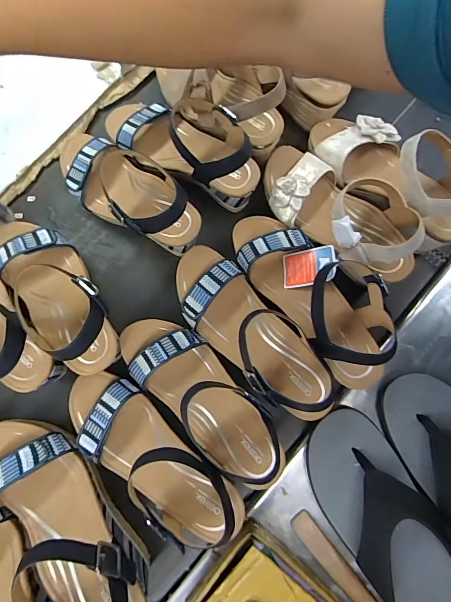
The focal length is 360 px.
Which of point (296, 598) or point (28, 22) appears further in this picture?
point (296, 598)

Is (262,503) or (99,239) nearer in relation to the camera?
(262,503)

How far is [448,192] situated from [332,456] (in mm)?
352

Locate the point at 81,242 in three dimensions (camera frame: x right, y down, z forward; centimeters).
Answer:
(-20.9, -8.5, 52.0)

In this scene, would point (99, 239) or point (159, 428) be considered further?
point (99, 239)

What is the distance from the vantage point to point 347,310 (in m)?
0.425

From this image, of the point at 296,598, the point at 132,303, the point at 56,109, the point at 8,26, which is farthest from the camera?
the point at 56,109

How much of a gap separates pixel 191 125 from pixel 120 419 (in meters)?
0.412

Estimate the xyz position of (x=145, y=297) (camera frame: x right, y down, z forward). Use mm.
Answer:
(-112, -6, 501)

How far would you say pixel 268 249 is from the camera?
43.6 centimetres

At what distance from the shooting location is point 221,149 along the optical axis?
1.554 feet

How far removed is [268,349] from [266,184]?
0.230 m

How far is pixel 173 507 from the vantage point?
14.99 inches

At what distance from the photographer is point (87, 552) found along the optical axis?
32.1 centimetres

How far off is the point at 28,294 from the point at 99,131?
28.6cm

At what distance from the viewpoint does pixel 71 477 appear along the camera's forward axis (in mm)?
412

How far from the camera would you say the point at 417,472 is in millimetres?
406

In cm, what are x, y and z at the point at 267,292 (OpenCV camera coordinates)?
(5.4, -1.1, 46.5)

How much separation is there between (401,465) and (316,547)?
0.442ft

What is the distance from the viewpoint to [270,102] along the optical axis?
423 millimetres

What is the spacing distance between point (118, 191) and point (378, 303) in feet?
1.155

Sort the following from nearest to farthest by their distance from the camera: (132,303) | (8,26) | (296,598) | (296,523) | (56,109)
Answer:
(8,26) < (296,598) < (296,523) < (132,303) < (56,109)

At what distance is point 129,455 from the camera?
16.69 inches
